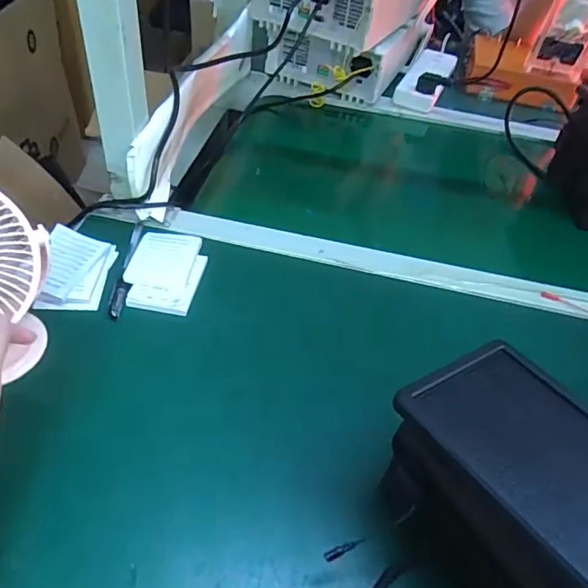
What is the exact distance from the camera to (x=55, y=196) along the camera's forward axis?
116.3 cm

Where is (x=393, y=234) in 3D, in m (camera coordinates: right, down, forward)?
(0.200, -0.118, 1.028)

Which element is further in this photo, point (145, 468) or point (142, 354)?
point (142, 354)

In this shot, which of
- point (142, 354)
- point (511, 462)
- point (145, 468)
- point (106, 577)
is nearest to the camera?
point (511, 462)

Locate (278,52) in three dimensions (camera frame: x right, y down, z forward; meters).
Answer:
(-0.027, -0.423, 0.902)

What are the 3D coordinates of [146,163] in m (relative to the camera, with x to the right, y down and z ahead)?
(-0.166, -0.147, 0.578)

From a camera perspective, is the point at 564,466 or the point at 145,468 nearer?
the point at 564,466

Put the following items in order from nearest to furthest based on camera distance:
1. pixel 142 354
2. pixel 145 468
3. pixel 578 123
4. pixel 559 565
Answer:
pixel 559 565
pixel 145 468
pixel 142 354
pixel 578 123

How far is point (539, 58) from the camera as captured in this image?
0.97m

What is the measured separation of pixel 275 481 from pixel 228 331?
6.86 inches

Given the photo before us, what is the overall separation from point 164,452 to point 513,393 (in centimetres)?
28.0

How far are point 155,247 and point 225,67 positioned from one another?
40.0 cm

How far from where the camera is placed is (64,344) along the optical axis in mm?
492

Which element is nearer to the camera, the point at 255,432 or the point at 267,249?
the point at 255,432

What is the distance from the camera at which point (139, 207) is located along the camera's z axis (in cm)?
60.8

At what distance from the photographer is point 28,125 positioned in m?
1.50

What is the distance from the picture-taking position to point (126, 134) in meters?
0.55

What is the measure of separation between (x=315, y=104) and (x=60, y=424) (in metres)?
0.70

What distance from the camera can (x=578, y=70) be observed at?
94.9 cm

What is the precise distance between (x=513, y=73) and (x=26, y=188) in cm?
103.4

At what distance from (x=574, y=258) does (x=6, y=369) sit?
768 millimetres

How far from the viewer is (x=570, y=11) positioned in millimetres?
885

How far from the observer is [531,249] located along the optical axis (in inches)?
32.67
